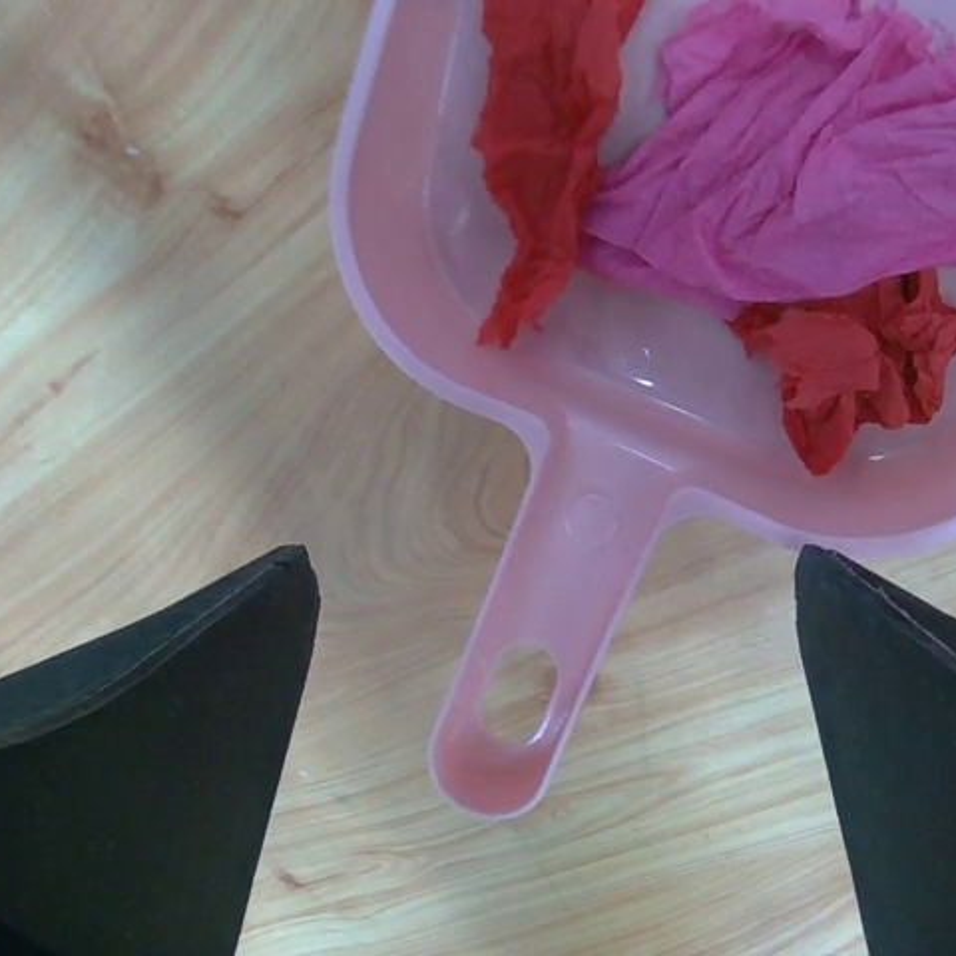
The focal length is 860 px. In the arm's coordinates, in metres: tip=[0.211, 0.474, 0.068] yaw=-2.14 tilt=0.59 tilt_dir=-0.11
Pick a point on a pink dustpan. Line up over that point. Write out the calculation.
Pink dustpan: pixel (632, 397)
Where the gripper would land: (575, 506)
Gap right in the image ≈ 0.008 m
Gap up in the image ≈ 0.019 m
Image right, in the arm's axes = (cos(yaw), sin(yaw)) = (cos(-2.14), sin(-2.14)) = (-0.539, -0.842)
Image up, in the arm's axes = (-sin(yaw), cos(yaw)) = (0.842, -0.539)
Move = gap right × image right + gap up × image up = 0.008 × (-0.539, -0.842) + 0.019 × (0.842, -0.539) = (0.012, -0.017) m
New position = tip + move = (0.211, 0.474) + (0.012, -0.017) = (0.223, 0.457) m
Length of the move = √(0.012² + (-0.017)²) = 0.021 m
Lined up before moving (within 0.02 m)? 0.021 ≥ 0.02, so no
